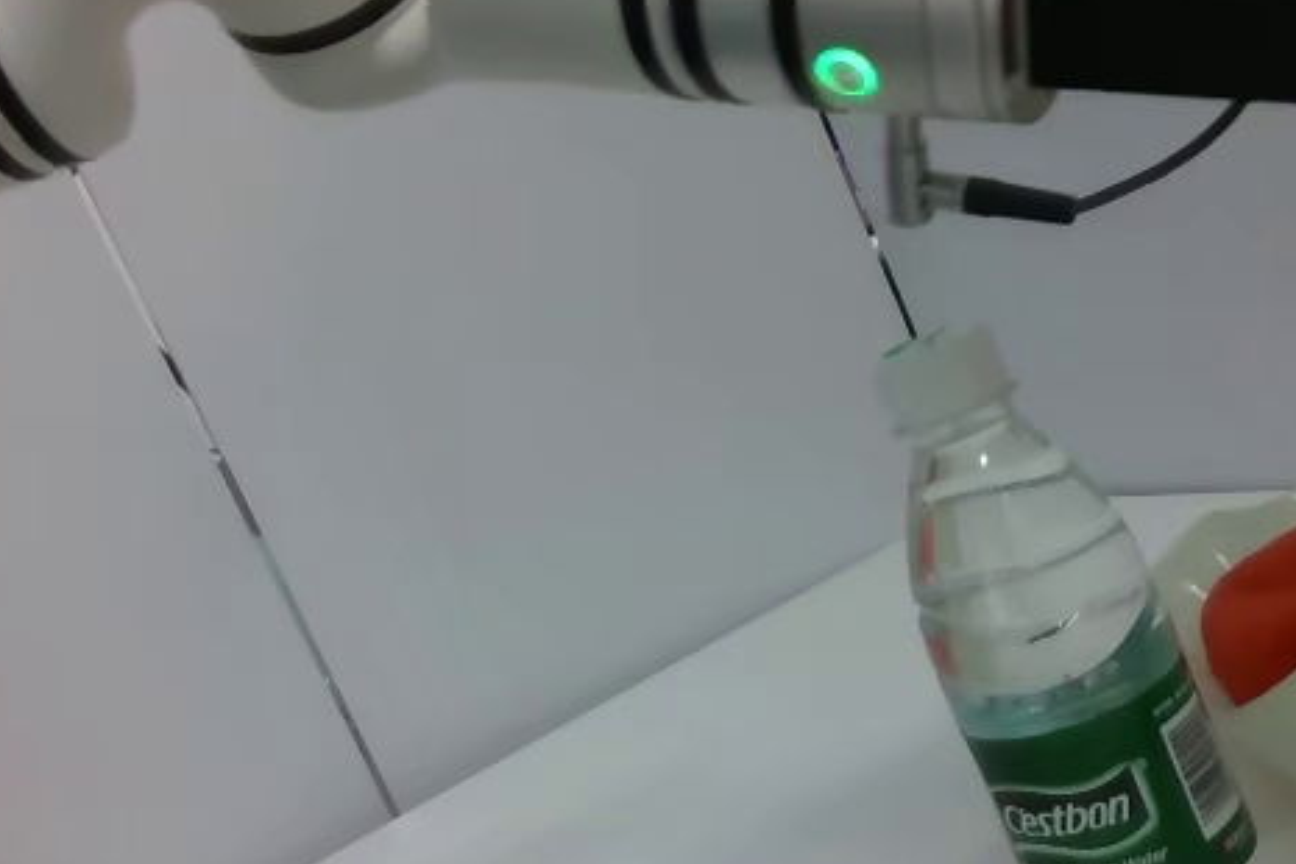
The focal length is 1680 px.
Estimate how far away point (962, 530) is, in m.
0.414
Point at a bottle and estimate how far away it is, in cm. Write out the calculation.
Pixel: (1052, 648)
Endpoints: (957, 715), (1174, 628)
Apparent size = √((1174 − 957)² + (715 − 628)²) = 234 px
Real size ≈ 5.8 cm
Depth = focal length × real size / apparent size = 1680 × 5.8 / 234 = 41.6 cm
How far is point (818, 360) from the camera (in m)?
1.045
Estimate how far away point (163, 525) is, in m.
0.900
